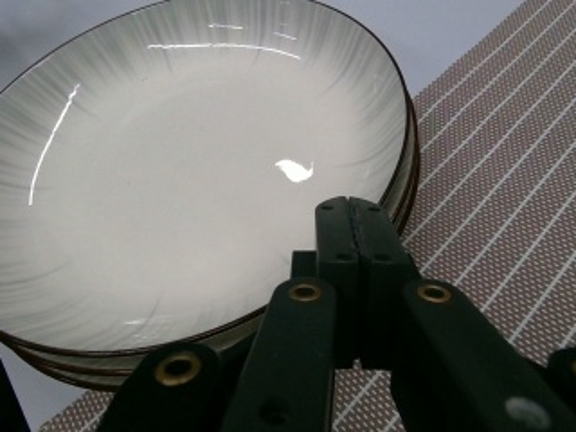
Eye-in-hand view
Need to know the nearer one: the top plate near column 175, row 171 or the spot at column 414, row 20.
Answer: the top plate near column 175, row 171
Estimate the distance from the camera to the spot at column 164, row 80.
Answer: 23.3cm
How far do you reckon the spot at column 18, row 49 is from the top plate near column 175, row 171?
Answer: 21.1cm
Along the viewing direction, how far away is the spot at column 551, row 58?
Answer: 20.0cm
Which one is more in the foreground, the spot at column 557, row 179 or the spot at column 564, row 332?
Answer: the spot at column 564, row 332
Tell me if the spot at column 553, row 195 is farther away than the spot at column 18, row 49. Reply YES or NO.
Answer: NO
